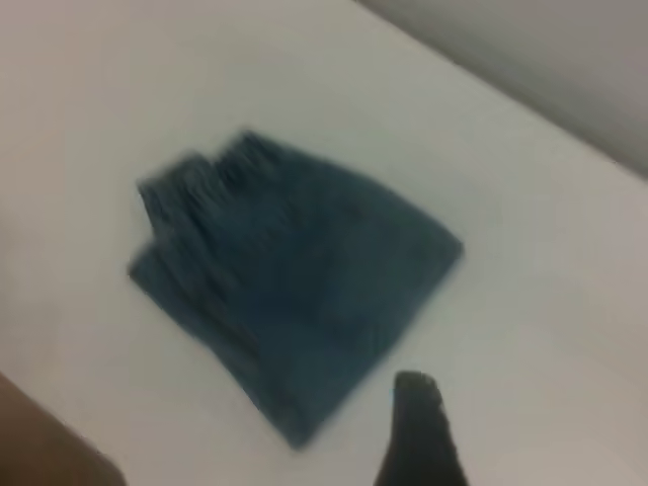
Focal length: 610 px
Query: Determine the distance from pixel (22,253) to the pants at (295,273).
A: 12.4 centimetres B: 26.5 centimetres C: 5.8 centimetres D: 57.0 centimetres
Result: B
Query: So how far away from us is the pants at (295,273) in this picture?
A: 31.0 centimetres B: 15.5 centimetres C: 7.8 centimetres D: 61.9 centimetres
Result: D
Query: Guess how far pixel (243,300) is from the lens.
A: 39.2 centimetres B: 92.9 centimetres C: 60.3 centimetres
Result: C
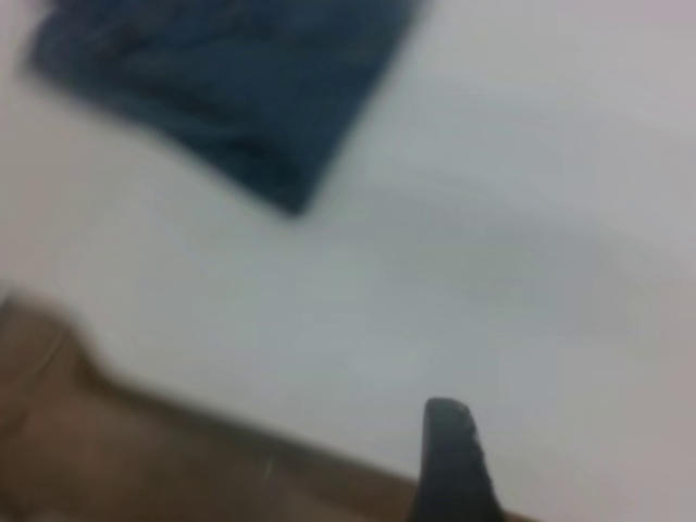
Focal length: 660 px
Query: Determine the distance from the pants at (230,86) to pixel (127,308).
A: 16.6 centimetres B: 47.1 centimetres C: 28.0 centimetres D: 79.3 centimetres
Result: A
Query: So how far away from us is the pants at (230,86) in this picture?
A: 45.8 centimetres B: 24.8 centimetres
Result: A
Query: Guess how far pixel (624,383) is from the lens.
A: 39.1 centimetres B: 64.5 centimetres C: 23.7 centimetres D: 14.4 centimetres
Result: A
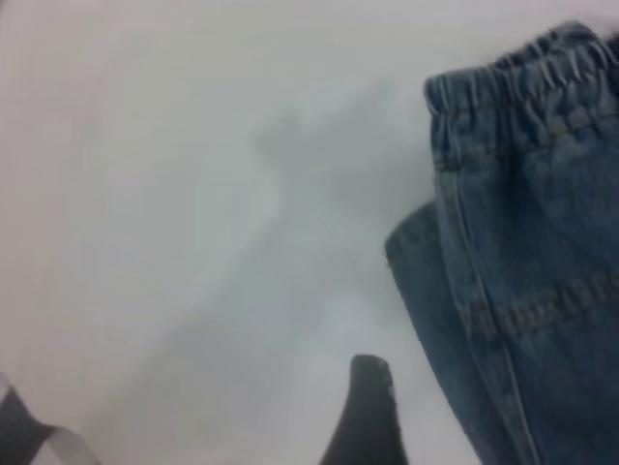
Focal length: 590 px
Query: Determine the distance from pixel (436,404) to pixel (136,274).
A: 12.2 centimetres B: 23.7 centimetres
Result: B
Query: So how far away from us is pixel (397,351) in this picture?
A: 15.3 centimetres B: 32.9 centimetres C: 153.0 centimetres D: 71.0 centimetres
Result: B
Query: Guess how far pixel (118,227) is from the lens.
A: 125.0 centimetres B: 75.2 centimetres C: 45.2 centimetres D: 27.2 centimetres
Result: C
